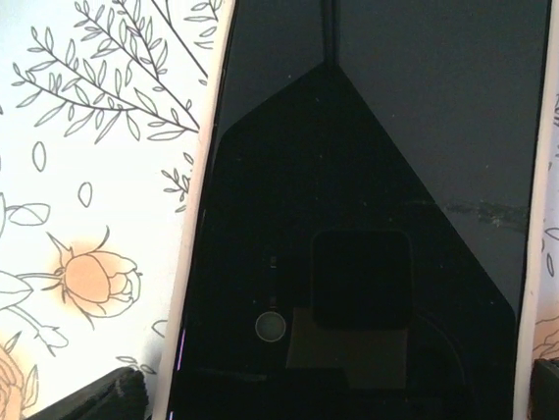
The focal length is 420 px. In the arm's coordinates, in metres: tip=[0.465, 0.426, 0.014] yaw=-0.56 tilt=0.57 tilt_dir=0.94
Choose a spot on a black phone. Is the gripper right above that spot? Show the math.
Black phone: pixel (344, 363)
Spot straight below the gripper: (341, 389)
Error right in the image: about 0.000 m
Error up in the image: about 0.006 m
Image right, in the arm's axes = (cos(yaw), sin(yaw)) = (cos(-0.56), sin(-0.56)) = (0.847, -0.531)
Image up, in the arm's axes = (-sin(yaw), cos(yaw)) = (0.531, 0.847)
Move = error right * image right + error up * image up = 0.000 * (0.847, -0.531) + 0.006 * (0.531, 0.847) = (0.003, 0.005) m
Target = tip + move = (0.465, 0.426) + (0.003, 0.005) = (0.468, 0.431) m
Length of the move = sqrt(0.003^2 + 0.005^2) = 0.006 m
Lined up (within 0.02 m)? 0.006 < 0.02, so yes
